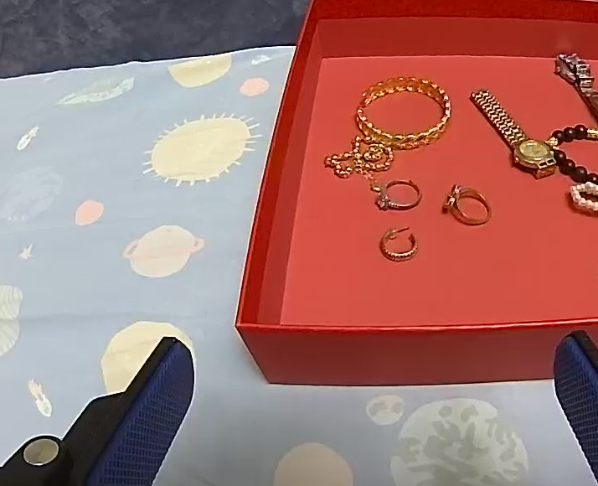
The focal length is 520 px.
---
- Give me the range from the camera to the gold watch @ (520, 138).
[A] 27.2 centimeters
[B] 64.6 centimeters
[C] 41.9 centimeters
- A
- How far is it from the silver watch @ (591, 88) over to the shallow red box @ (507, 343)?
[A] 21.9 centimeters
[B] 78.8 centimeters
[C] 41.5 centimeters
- A
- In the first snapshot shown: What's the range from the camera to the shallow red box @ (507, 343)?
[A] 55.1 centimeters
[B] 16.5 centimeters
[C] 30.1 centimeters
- B
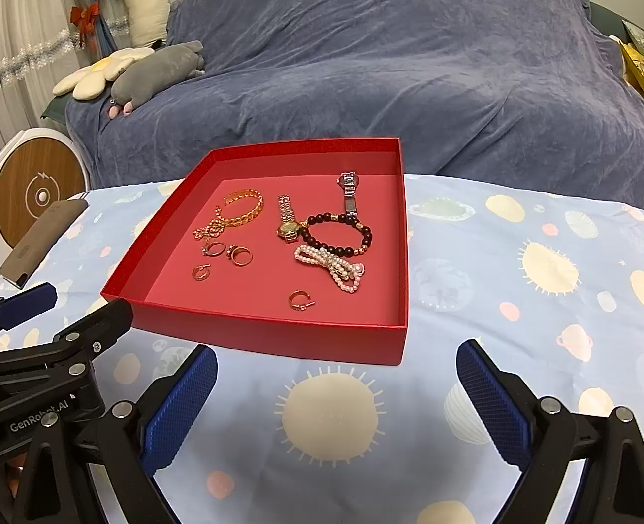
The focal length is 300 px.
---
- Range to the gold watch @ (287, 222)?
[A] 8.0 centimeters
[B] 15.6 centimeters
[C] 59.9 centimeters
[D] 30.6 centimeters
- D
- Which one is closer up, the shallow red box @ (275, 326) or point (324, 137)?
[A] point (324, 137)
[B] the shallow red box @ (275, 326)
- B
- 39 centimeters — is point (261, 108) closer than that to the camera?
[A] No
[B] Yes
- A
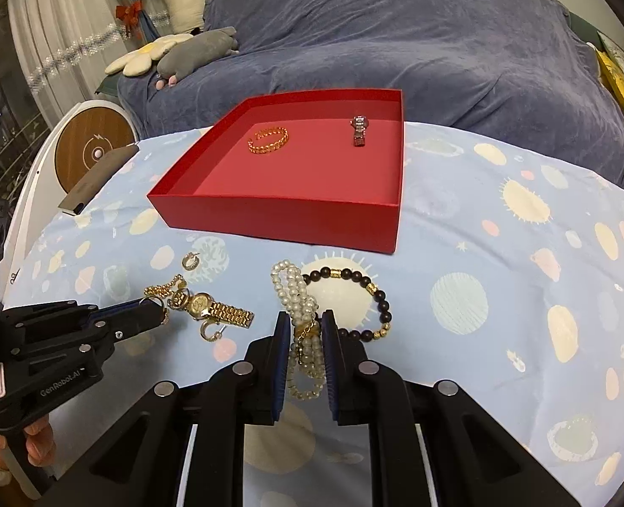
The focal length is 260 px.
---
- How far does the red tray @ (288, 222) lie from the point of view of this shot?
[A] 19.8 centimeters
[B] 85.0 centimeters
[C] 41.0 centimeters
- A
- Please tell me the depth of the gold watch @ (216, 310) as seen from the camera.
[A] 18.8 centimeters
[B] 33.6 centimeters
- A
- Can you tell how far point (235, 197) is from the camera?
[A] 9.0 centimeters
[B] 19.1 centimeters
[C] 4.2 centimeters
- B
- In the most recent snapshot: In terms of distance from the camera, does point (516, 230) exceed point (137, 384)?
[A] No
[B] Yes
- B
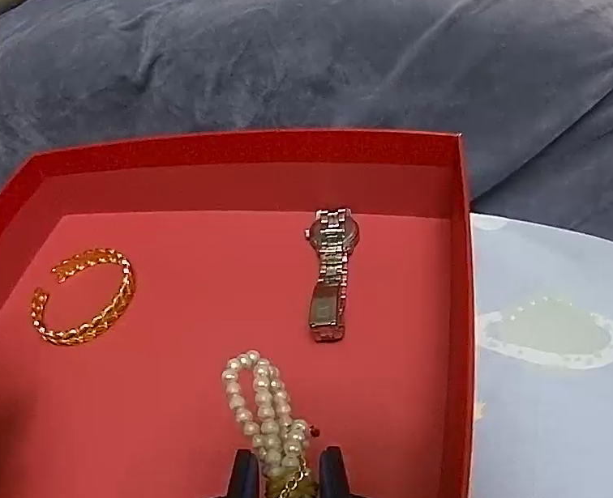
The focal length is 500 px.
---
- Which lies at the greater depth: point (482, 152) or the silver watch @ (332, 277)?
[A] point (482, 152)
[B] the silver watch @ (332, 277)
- A
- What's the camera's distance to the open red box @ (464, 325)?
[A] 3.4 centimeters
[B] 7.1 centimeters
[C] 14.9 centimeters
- C
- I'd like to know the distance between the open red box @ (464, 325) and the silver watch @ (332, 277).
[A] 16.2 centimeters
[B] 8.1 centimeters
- B
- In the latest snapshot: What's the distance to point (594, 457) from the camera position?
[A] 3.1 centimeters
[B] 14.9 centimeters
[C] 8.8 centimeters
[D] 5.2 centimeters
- B
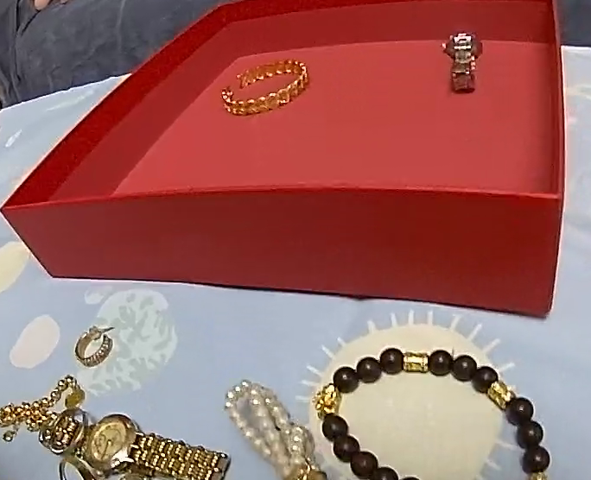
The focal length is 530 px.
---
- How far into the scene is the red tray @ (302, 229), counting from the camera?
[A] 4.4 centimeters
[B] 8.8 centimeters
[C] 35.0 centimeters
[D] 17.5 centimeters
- D
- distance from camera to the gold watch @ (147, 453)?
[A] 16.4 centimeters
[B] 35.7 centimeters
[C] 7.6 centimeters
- A
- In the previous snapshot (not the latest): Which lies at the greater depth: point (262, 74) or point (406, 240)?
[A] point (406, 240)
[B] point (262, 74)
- B
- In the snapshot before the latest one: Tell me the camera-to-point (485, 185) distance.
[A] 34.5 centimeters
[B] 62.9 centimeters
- B
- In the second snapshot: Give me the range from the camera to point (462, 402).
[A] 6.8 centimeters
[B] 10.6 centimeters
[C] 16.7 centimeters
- C
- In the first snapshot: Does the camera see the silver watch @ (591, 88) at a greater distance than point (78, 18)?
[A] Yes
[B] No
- B
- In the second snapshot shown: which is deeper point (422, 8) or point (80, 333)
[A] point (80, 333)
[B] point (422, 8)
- B
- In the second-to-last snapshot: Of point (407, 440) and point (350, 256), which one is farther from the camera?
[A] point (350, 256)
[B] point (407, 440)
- A
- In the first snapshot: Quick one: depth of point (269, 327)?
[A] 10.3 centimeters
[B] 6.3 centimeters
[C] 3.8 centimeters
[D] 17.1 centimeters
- D
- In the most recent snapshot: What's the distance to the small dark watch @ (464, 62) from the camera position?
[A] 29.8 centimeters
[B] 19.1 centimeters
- A
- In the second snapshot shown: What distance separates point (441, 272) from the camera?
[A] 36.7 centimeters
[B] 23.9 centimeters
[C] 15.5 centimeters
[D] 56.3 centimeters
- B
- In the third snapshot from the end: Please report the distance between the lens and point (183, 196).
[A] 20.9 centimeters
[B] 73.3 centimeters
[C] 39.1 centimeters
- A
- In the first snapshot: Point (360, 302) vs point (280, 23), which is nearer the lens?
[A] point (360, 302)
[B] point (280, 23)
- A
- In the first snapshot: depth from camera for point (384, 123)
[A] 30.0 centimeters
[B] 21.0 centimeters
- A
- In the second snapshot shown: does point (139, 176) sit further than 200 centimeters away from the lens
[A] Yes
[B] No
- B
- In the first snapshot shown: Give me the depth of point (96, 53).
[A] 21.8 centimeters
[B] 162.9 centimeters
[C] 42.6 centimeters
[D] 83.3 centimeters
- D
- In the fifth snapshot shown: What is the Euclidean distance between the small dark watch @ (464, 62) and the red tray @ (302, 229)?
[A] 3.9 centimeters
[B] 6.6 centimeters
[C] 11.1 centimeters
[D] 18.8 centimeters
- D
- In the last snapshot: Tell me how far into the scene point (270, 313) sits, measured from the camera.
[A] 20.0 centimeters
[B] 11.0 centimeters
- A
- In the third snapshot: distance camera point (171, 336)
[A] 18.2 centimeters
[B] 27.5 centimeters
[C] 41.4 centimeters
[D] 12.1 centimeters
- A
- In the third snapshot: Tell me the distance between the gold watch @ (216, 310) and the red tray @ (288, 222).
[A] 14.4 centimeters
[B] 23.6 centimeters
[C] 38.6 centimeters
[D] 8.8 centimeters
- D
